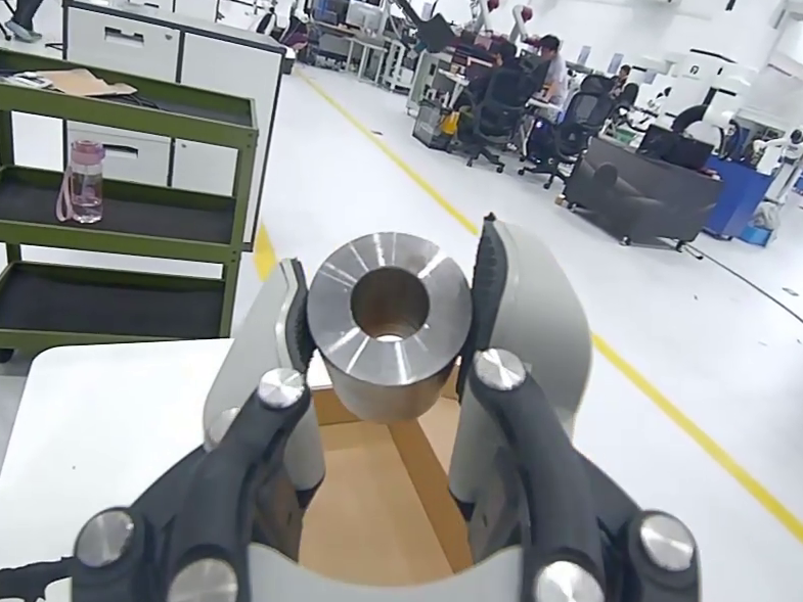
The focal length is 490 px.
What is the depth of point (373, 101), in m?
5.35
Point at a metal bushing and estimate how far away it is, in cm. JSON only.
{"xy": [390, 310], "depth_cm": 12.4}
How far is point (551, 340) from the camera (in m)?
0.10
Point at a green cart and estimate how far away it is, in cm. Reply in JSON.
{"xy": [36, 306], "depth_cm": 133.3}
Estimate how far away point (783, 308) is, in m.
3.14
